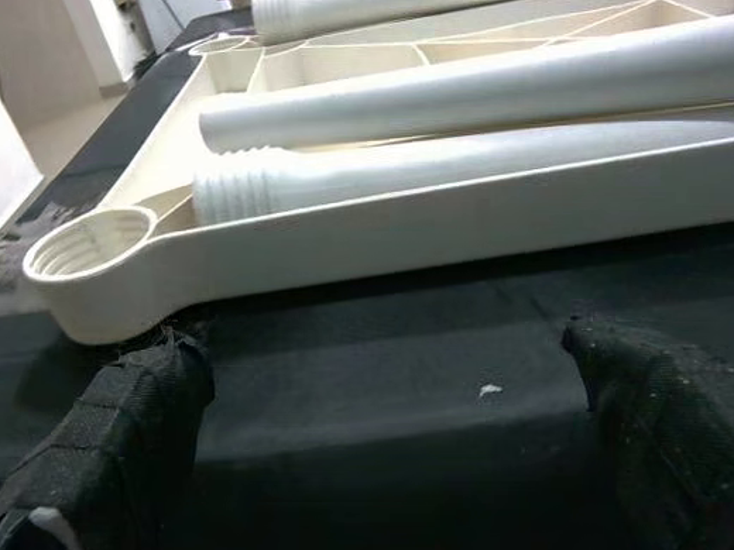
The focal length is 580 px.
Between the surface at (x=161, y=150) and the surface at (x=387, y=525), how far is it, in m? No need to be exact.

roughly 0.24 meters

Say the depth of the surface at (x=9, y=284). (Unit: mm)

roughly 269 millimeters

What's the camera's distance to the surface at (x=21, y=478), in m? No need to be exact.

roughly 0.06 meters

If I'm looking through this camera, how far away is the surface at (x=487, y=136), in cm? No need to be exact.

roughly 22 centimeters

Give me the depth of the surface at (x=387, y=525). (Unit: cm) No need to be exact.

roughly 16 centimeters

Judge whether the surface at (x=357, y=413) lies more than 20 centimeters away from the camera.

nope

